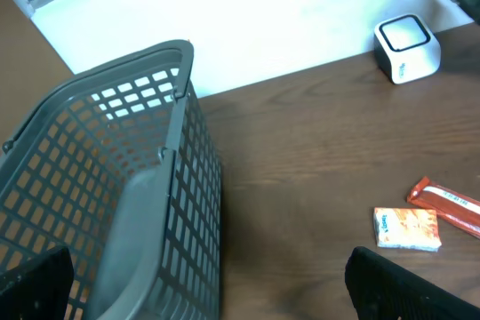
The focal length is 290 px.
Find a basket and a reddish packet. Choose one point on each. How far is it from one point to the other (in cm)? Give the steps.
Basket: at (110, 142), depth ≈ 59.4 cm
Reddish packet: at (460, 209), depth ≈ 38.4 cm
Difference across the image ≈ 54.8 cm
Depth difference = 59.4 - 38.4 = 21.0 cm
Distance = √(difference across the image² + depth difference²) = √(54.8² + 21.0²) = 58.7 cm
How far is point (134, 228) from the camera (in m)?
0.558
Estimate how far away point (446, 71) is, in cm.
56.8
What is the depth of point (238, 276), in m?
0.454
